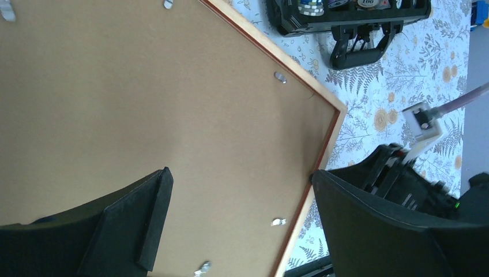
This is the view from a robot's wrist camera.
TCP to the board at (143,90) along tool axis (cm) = 13.0
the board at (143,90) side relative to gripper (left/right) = left
